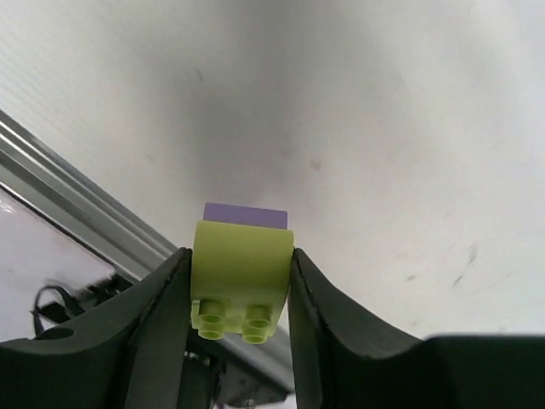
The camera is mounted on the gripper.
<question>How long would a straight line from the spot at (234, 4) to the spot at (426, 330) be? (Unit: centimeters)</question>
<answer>About 23.8 cm</answer>
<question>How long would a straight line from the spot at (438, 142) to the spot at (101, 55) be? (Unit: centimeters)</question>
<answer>About 14.4 cm</answer>
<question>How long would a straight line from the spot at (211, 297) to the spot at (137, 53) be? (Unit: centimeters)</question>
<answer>About 10.1 cm</answer>
